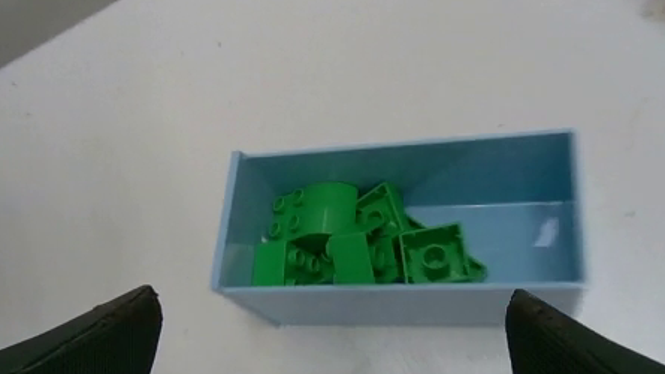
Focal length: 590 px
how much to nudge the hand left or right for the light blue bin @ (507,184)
8.5 centimeters right
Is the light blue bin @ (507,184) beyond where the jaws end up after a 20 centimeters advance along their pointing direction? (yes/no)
No
